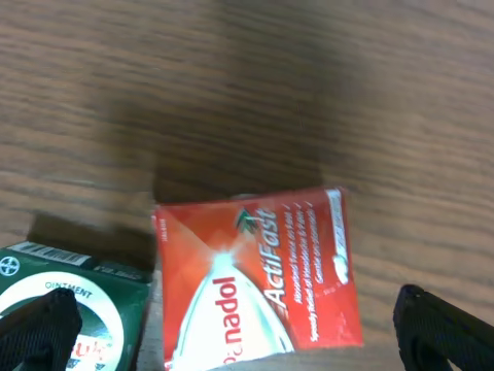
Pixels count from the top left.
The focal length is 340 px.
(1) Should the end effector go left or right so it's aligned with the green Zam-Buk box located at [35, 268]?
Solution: left
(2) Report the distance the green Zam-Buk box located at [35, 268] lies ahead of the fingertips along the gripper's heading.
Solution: 3.6 cm
